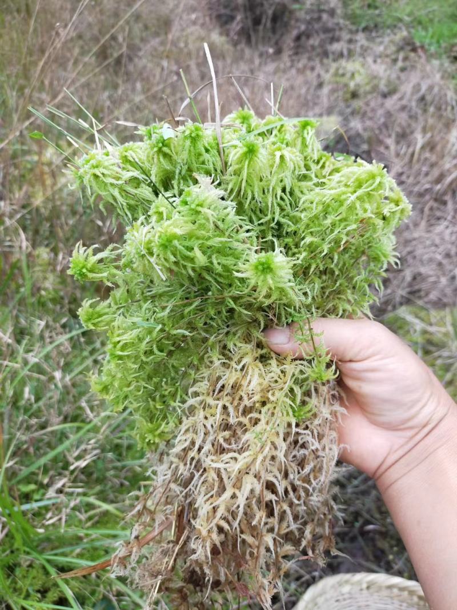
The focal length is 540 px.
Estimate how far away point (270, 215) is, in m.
0.262
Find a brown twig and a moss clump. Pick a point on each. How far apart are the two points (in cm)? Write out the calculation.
Brown twig: pixel (121, 557), depth ≈ 30.0 cm
Moss clump: pixel (216, 329), depth ≈ 27.5 cm
Difference across the image ≈ 13.8 cm
Depth difference = 30.0 − 27.5 = 2.5 cm
Straight-line distance = √(difference across the image² + depth difference²) = √(13.8² + 2.5²) = 14.0 cm
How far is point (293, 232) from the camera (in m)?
0.272
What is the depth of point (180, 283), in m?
0.263
